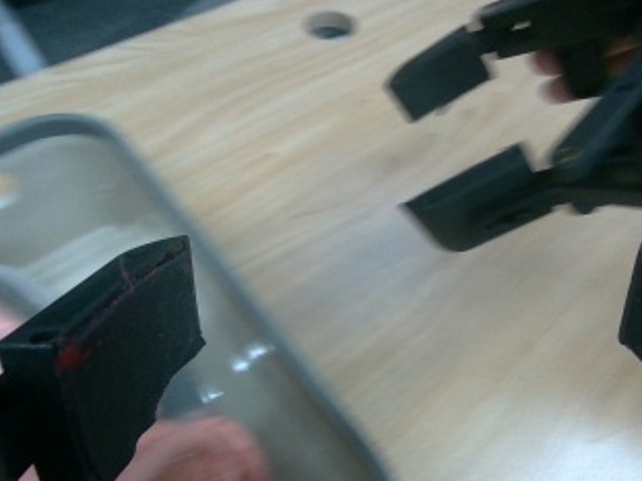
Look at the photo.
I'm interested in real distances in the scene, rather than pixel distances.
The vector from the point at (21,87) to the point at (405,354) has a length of 14.6 inches.
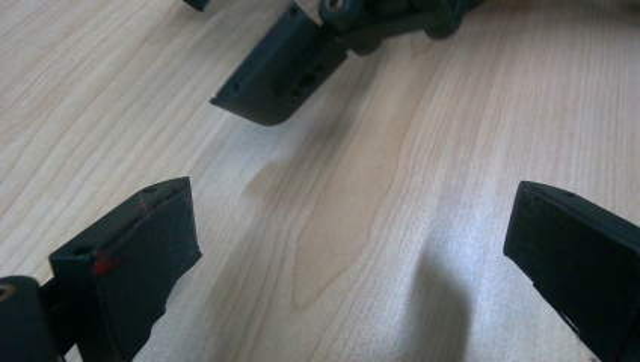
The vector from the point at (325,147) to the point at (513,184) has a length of 3.0 inches.
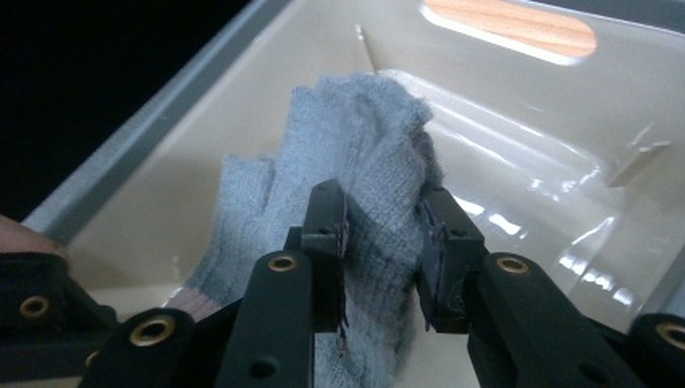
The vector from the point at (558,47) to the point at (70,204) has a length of 8.8 inches.
